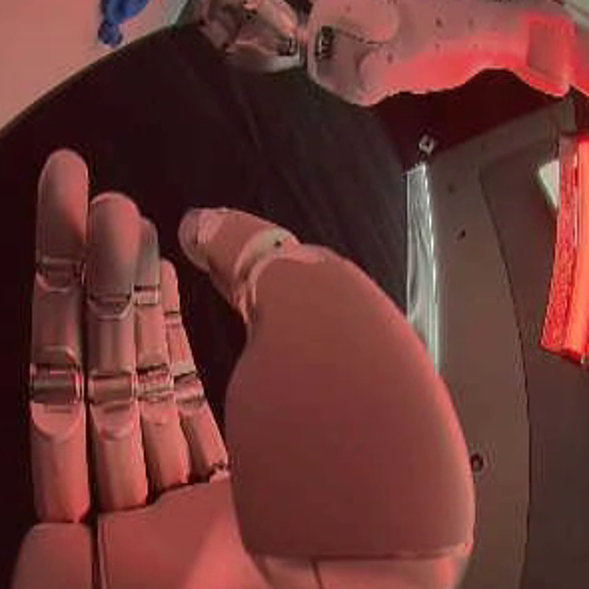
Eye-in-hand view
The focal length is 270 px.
Operator: Report the point-to-point distance between the spot at pixel (442, 114) and the spot at pixel (406, 144).
A: 0.47m
B: 0.74m
Robot: A
Operator: Range to the spot at pixel (426, 124)?
A: 2.47m
B: 1.22m
C: 0.60m
Robot: A
Operator: What's the straight distance from the spot at pixel (448, 116) over to the spot at pixel (426, 124)?
A: 0.16m
B: 0.10m
C: 0.24m
D: 0.37m
Robot: C
Operator: Now find how far the spot at pixel (436, 130) is from the spot at pixel (400, 114).
A: 0.41m
B: 0.07m
C: 0.22m
D: 0.12m
Robot: A
